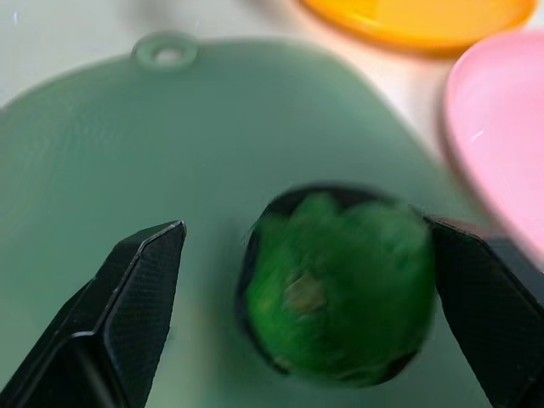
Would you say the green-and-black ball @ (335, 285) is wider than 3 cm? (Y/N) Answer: Y
